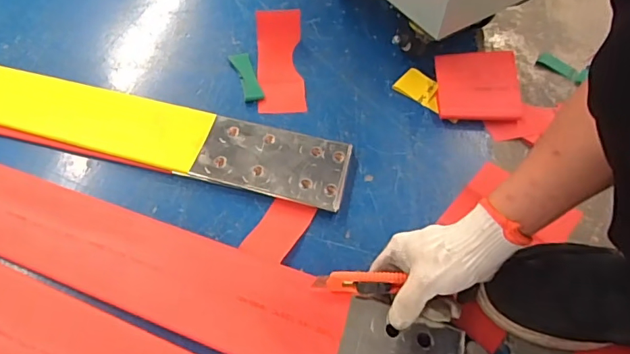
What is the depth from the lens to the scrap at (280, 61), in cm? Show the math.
Edges: (277, 10), (283, 114)
Real size across the view ≈ 16.1 cm
Apparent size = √((283 − 277)² + (114 − 10)²) = 104 px
Focal length ≈ 450 px
Distance from the camera = focal length × real size / apparent size = 450 × 16.1 / 104 = 69.7 cm
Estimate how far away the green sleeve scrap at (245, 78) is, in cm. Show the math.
Edges: (237, 53), (256, 102)
Real size across the view ≈ 8.1 cm
Apparent size = √((256 − 237)² + (102 − 53)²) = 53 px
Distance from the camera = focal length × real size / apparent size = 450 × 8.1 / 53 = 68.8 cm
